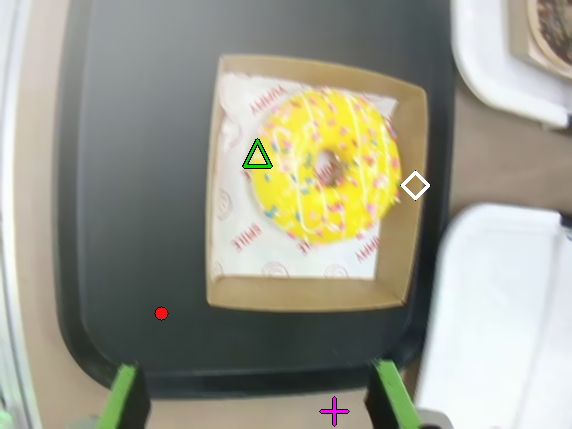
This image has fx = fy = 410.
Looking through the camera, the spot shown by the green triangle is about 24 centimeters away.
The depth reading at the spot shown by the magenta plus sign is 29 centimeters.
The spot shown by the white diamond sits 26 centimeters from the camera.
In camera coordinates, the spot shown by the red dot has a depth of 26 centimeters.
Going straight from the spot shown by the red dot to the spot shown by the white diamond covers 19 centimeters.
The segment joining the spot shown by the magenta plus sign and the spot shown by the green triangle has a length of 20 centimeters.
